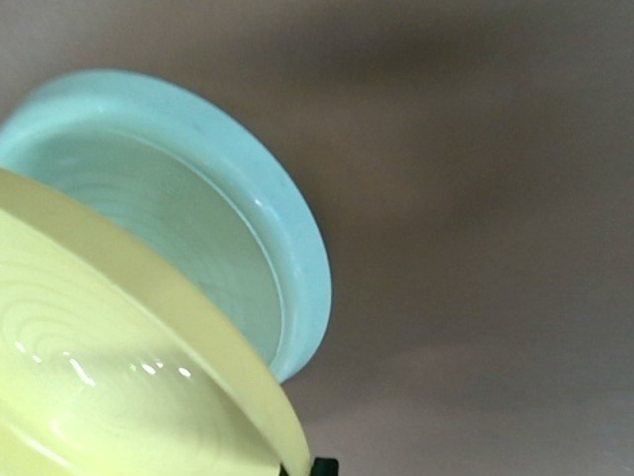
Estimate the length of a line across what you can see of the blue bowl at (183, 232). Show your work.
True span ≈ 15.4 cm
Edge pixels: (40, 87), (330, 307)
Span in pixels = √((330 - 40)² + (307 - 87)²) = 364 px
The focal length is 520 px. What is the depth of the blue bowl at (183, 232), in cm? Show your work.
Depth = focal length · true span / span in pixels = 520 · 15.4 / 364 = 22.0 cm
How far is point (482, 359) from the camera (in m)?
0.24
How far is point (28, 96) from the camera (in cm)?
23.2
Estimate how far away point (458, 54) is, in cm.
17.8
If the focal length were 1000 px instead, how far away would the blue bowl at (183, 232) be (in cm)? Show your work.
Depth = focal length · true span / span in pixels = 1000 · 15.4 / 364 = 42.3 cm
